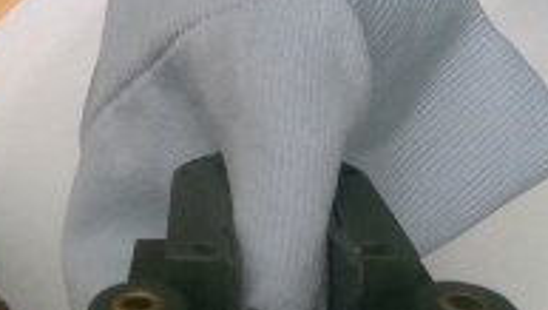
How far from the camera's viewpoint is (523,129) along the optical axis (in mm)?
133

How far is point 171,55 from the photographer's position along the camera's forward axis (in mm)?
109

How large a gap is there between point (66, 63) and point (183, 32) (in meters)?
0.339

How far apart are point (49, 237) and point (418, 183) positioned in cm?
28.9

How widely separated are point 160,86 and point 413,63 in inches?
1.92

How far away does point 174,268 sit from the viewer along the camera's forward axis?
7.8cm

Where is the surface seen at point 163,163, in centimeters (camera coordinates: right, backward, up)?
(-2.3, -12.2, -0.2)

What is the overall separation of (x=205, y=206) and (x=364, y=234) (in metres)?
0.023

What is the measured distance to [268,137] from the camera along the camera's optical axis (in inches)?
3.60

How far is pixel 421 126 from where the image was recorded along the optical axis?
132 mm

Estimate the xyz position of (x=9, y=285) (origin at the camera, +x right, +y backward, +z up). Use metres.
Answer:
(-0.160, -0.353, -0.079)

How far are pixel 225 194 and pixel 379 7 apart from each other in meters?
0.042

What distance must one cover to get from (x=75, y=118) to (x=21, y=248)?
9.3 cm

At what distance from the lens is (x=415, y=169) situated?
13.4 cm

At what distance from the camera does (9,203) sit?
37.6cm

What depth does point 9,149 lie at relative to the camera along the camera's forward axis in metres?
0.392

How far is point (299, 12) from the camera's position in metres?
0.096

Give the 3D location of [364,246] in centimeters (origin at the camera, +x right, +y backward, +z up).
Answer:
(1.2, -8.3, -1.2)

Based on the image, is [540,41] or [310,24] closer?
[310,24]
